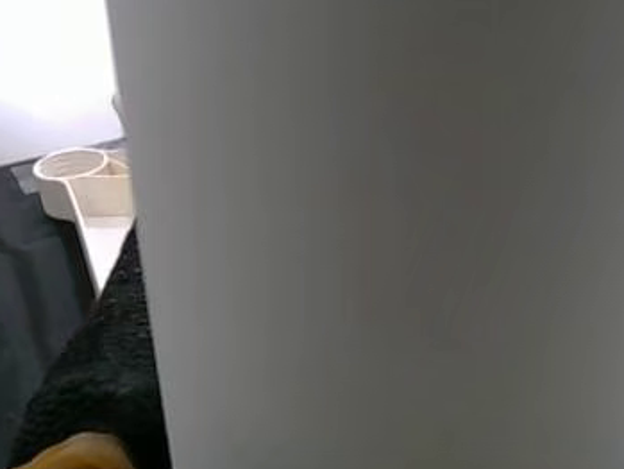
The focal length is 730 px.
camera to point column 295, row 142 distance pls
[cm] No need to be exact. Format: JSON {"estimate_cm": 5}
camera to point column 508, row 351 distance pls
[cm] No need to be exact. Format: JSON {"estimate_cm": 5}
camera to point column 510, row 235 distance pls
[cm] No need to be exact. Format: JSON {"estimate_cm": 5}
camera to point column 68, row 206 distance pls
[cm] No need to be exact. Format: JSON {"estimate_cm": 48}
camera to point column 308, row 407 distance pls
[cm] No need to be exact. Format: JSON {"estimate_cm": 6}
